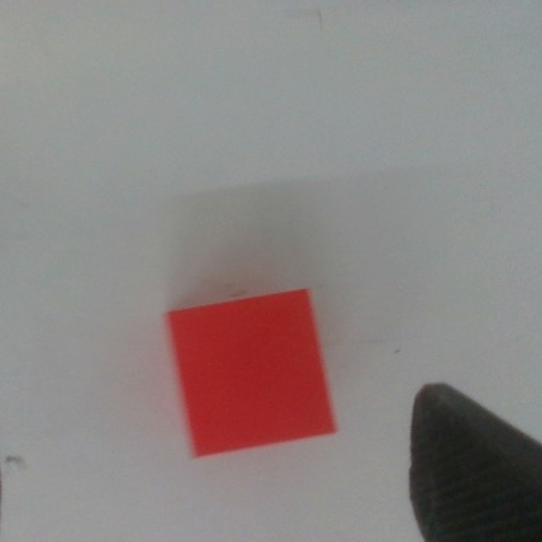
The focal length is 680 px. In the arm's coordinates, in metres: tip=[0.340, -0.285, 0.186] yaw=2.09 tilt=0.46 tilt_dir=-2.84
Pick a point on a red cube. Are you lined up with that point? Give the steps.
Red cube: pixel (250, 371)
Where the gripper would land: (165, 382)
Gap right in the picture ≈ 0.025 m
Gap up in the picture ≈ 0.008 m
Picture right, in the arm's axes = (cos(yaw), sin(yaw)) = (cos(2.09), sin(2.09)) = (-0.496, 0.868)
Picture up, in the arm's axes = (-sin(yaw), cos(yaw)) = (-0.868, -0.496)
Move = gap right · picture right + gap up · picture up = 0.025 · (-0.496, 0.868) + 0.008 · (-0.868, -0.496) = (-0.019, 0.018) m
Goal = tip + move = (0.340, -0.285) + (-0.019, 0.018) = (0.321, -0.267) m
Distance to move = √((-0.019)² + 0.018²) = 0.026 m
Lined up (within 0.02 m)? 0.026 ≥ 0.02, so no
